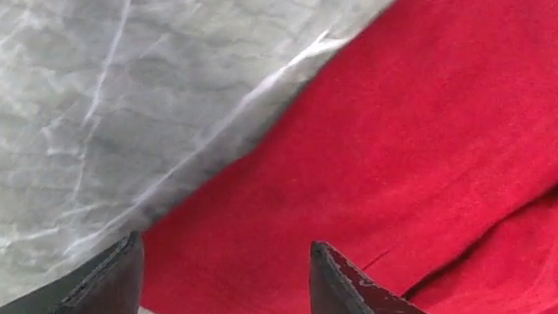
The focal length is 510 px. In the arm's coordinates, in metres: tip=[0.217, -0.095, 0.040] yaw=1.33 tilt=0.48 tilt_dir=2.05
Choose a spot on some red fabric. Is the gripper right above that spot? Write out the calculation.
Red fabric: at (519, 58)
Where the gripper would land: (196, 196)
Gap right in the image ≈ 0.121 m
Gap up in the image ≈ 0.037 m
Image right, in the arm's axes = (cos(yaw), sin(yaw)) = (cos(1.33), sin(1.33)) = (0.238, 0.971)
Image up, in the arm's axes = (-sin(yaw), cos(yaw)) = (-0.971, 0.238)
Move = gap right · image right + gap up · image up = 0.121 · (0.238, 0.971) + 0.037 · (-0.971, 0.238) = (-0.007, 0.126) m
Goal = tip + move = (0.217, -0.095) + (-0.007, 0.126) = (0.210, 0.031) m
Length of the move = √((-0.007)² + 0.126²) = 0.126 m
Lined up (within 0.02 m)? 0.126 ≥ 0.02, so no
